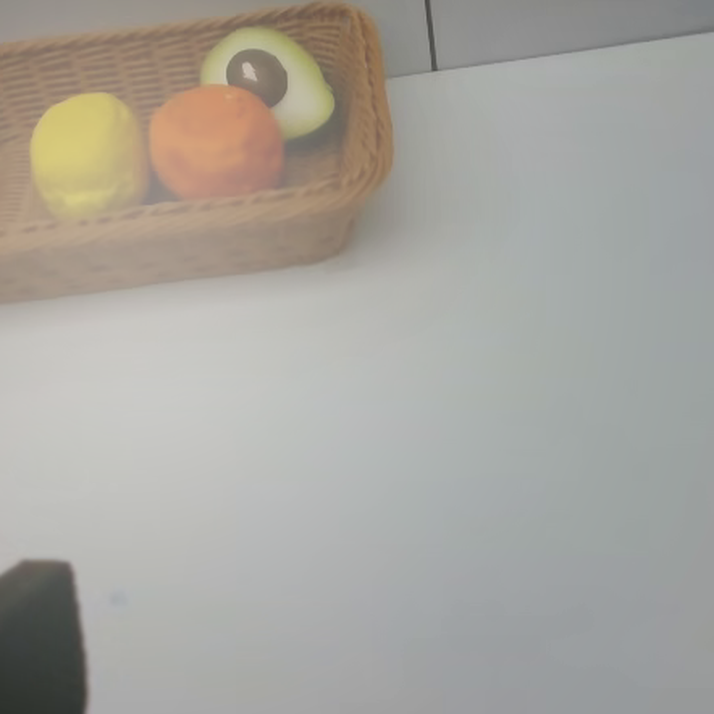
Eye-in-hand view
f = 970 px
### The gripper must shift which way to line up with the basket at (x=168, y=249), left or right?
left

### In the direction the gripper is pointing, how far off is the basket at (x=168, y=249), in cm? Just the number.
39.7

